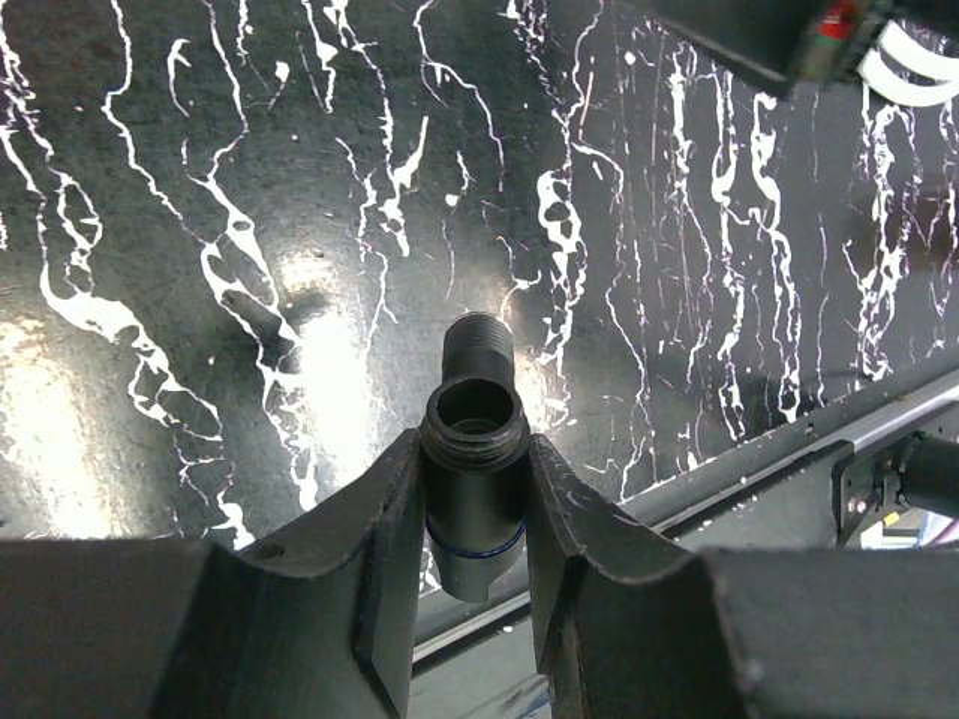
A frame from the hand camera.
how long is the dark pipe fitting at 490,415 actually, not in the image
Tell me briefly. The overall length of the dark pipe fitting at 490,415 works out to 3.0 in.
how wide would u say the dark pipe fitting at 490,415 is
Tell me briefly. The real-world width of the dark pipe fitting at 490,415 is close to 0.9 in.
Estimate how far from the lens the dark pipe fitting at 490,415 is. Tell me briefly. The dark pipe fitting at 490,415 has a depth from the camera of 5.3 in.
